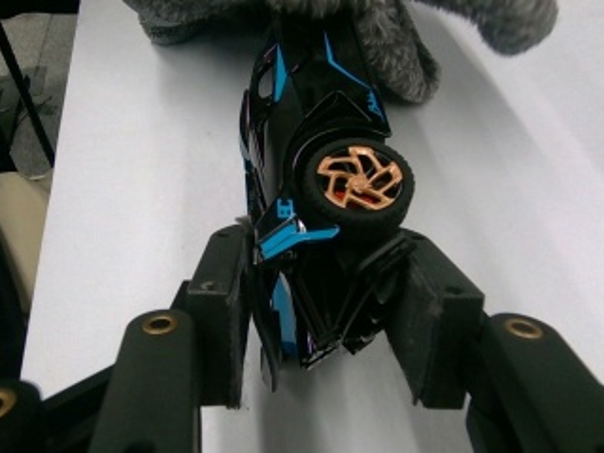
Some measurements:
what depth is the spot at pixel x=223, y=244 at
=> Approx. 86 mm
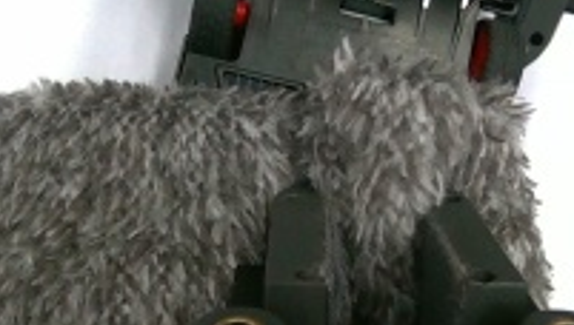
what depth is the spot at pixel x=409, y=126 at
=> Approx. 91 mm
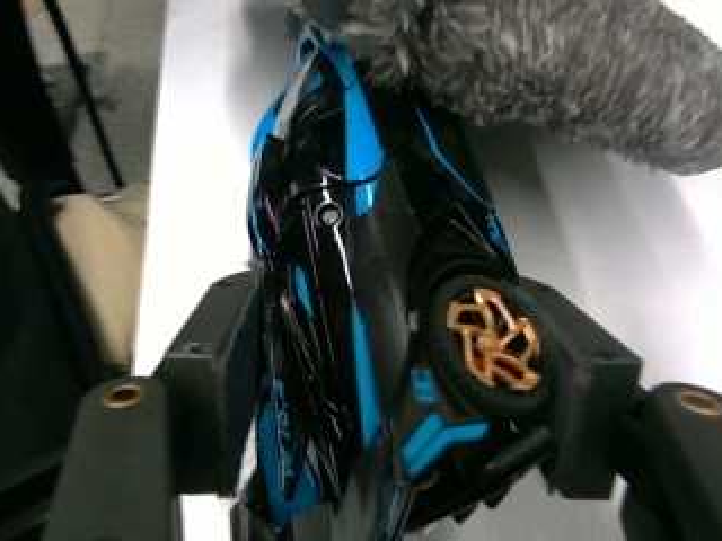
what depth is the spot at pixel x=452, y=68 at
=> Approx. 94 mm
